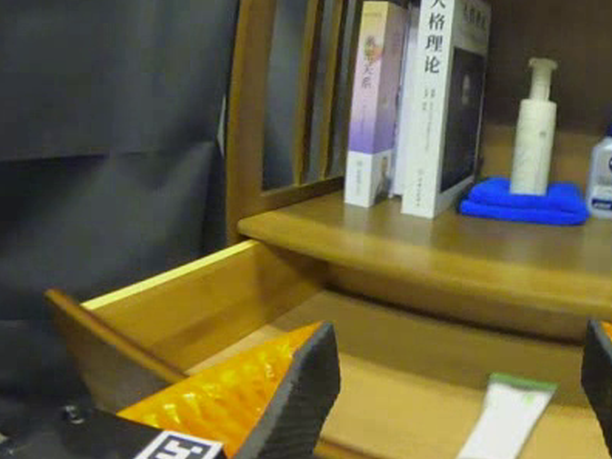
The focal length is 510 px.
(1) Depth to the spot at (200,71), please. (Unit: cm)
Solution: 99.8
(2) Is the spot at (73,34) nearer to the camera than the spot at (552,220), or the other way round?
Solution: spot at (552,220)
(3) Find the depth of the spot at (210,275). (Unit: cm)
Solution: 44.4
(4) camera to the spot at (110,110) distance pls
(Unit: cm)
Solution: 94.7
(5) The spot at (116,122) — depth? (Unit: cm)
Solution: 96.5
